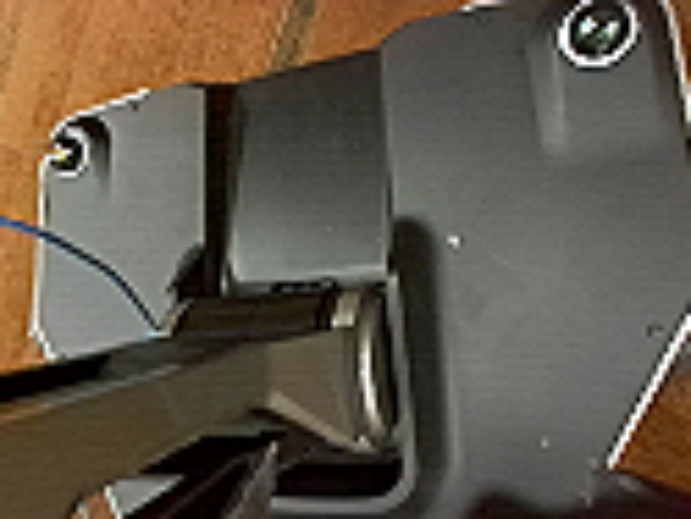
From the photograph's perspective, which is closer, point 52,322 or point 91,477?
point 91,477

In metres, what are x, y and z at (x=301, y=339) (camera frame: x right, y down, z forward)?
(-0.027, 0.049, 0.303)

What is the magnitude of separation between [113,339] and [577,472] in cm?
44.4

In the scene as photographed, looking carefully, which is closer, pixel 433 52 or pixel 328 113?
pixel 433 52

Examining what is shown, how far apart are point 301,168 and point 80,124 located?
10.51 inches

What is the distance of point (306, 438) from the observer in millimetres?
291

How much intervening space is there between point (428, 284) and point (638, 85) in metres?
0.218

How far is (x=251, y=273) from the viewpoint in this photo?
0.502 m

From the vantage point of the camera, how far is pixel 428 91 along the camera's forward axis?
428 millimetres

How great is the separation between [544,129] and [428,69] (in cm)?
11.3

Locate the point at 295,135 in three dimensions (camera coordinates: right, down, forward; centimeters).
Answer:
(-5.1, -12.8, 51.2)

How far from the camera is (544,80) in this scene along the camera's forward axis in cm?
39.4

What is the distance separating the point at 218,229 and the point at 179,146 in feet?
0.323

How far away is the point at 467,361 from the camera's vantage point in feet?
1.252

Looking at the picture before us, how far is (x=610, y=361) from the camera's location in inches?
14.07

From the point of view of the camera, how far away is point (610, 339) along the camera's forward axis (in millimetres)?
359

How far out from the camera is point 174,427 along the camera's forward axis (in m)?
0.187

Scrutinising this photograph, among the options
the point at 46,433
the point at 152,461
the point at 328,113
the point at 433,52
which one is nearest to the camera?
the point at 46,433

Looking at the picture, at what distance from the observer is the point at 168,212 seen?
1.698ft

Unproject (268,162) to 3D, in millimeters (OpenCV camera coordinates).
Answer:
(-80, -100, 518)

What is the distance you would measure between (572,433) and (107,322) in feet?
1.472

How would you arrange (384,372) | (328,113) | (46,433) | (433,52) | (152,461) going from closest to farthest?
1. (46,433)
2. (152,461)
3. (384,372)
4. (433,52)
5. (328,113)

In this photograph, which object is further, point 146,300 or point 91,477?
point 146,300
